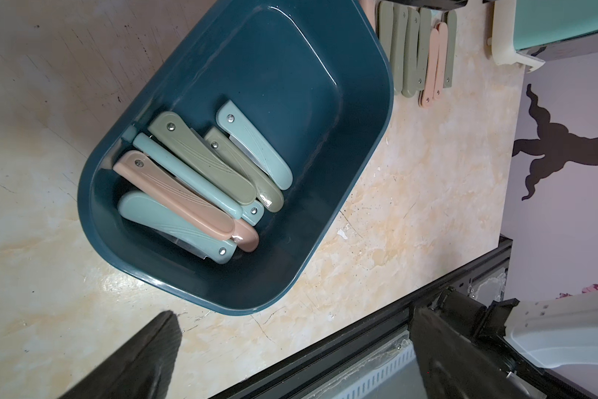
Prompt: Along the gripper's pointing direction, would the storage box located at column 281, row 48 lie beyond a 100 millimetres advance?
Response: Yes.

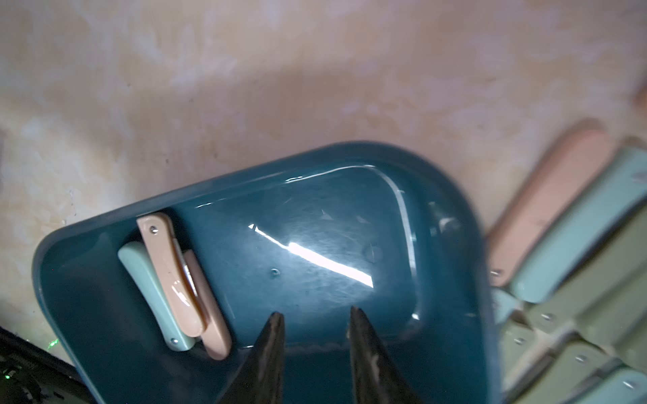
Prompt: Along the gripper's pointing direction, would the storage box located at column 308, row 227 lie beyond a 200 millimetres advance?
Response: No.

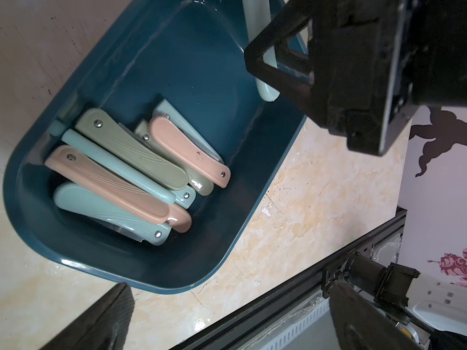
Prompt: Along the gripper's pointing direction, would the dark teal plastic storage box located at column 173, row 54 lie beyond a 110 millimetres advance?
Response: Yes.

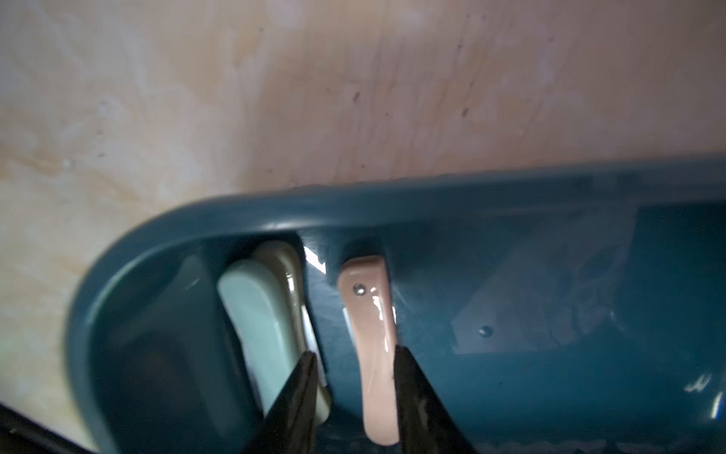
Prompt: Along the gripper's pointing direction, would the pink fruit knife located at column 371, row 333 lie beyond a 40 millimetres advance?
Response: No.

